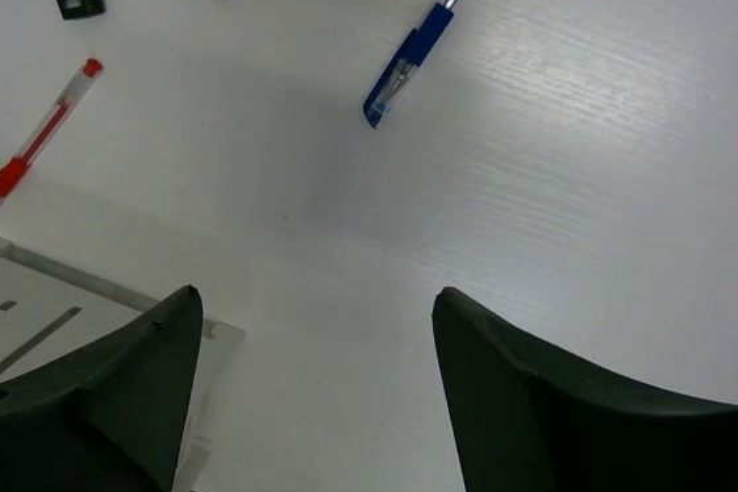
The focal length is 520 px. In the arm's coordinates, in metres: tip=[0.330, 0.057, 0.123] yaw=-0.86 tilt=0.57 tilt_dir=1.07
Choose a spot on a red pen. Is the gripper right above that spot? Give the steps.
Red pen: at (32, 144)
Where the gripper would land: (376, 181)
Gap right in the image ≈ -0.210 m
Gap up in the image ≈ 0.013 m
Image right, in the arm's axes = (cos(yaw), sin(yaw)) = (cos(-0.86), sin(-0.86)) = (0.652, -0.758)
Image up, in the arm's axes = (-sin(yaw), cos(yaw)) = (0.758, 0.652)
Move = gap right × image right + gap up × image up = -0.210 × (0.652, -0.758) + 0.013 × (0.758, 0.652) = (-0.127, 0.168) m
Goal = tip + move = (0.330, 0.057) + (-0.127, 0.168) = (0.203, 0.225) m
Length of the move = √((-0.127)² + 0.168²) = 0.211 m
Lined up (within 0.02 m)? 0.211 ≥ 0.02, so no
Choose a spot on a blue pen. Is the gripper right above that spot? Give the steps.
Blue pen: at (429, 32)
Where the gripper would land: (376, 181)
Gap right in the image ≈ 0.024 m
Gap up in the image ≈ 0.076 m
Image right, in the arm's axes = (cos(yaw), sin(yaw)) = (cos(-0.86), sin(-0.86)) = (0.652, -0.758)
Image up, in the arm's axes = (-sin(yaw), cos(yaw)) = (0.758, 0.652)
Move = gap right × image right + gap up × image up = 0.024 × (0.652, -0.758) + 0.076 × (0.758, 0.652) = (0.073, 0.031) m
Goal = tip + move = (0.330, 0.057) + (0.073, 0.031) = (0.403, 0.088) m
Length of the move = √(0.073² + 0.031²) = 0.079 m
Lined up (within 0.02 m)? 0.079 ≥ 0.02, so no
